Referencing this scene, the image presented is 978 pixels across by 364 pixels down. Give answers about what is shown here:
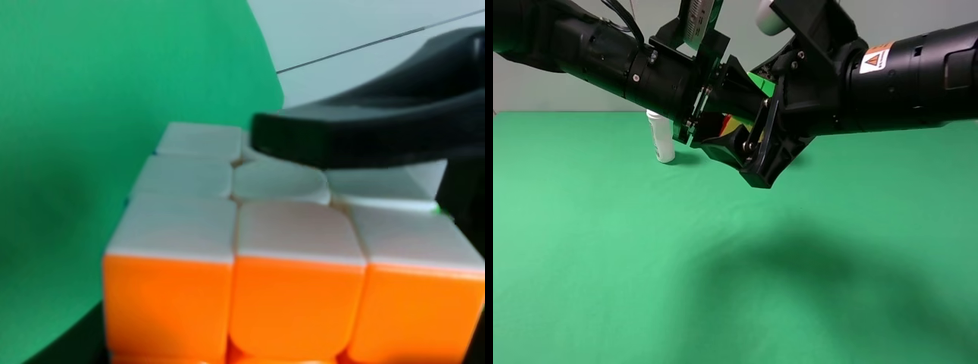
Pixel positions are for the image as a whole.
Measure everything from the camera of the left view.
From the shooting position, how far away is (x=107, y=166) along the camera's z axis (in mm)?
376

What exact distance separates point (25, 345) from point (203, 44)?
36.9cm

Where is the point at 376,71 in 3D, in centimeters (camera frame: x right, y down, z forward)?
(21.7, -17.4, 74.9)

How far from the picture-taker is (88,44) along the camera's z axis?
0.379m

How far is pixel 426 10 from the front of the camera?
2.267ft

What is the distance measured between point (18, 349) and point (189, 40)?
35.2 centimetres

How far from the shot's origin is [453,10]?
0.684 metres

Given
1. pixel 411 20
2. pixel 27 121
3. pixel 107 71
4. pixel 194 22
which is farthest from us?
pixel 411 20

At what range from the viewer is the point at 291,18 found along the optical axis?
0.754 m

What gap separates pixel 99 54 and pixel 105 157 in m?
0.088

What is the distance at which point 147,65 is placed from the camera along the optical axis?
0.441 metres

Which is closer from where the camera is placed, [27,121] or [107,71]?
[27,121]

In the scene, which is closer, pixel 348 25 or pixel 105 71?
pixel 105 71

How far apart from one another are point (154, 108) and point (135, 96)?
2.6 centimetres

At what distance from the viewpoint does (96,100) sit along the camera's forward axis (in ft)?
1.239

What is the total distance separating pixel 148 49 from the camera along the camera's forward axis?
44.6 centimetres

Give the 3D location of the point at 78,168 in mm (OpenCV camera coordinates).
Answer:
(-123, -8, 350)
